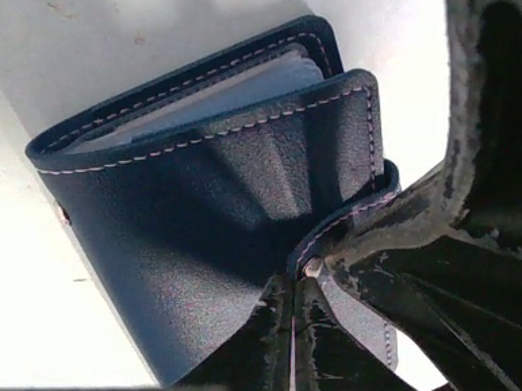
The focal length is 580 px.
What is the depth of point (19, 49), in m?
0.120
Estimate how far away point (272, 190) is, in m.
0.137
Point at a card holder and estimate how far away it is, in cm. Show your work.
Location: (219, 169)
Opposite edges: (92, 266), (377, 103)
Size in pixels = √((377 − 92)² + (266 − 103)²) = 328 px
Real size ≈ 7.7 cm
Depth = focal length × real size / size in pixels = 580 × 7.7 / 328 = 13.6 cm
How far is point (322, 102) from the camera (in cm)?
13.2
